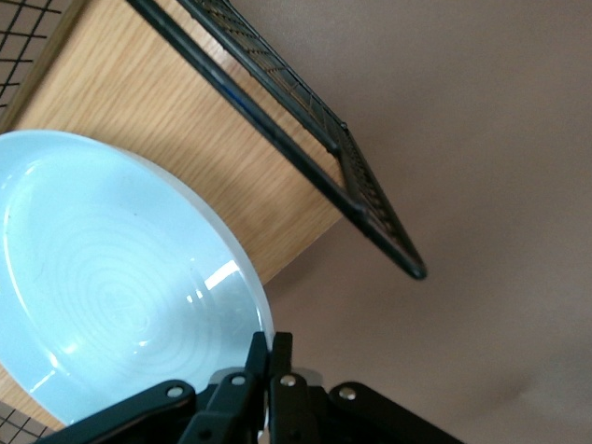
So how far away from us is the plate near column 119, row 288 in this picture? Round it. -> 19 centimeters
Give me the depth of the surface at column 370, row 254. Round it. -> 37 centimeters
Looking at this photo, what's the depth of the surface at column 386, row 380? Round it. -> 43 centimeters
How much greater is the camera distance to the surface at column 465, row 295 than to the surface at column 11, row 217? Round it. -> 20 centimeters
How far into the scene is the surface at column 369, row 249, counting from the camera? Round it. -> 37 centimeters
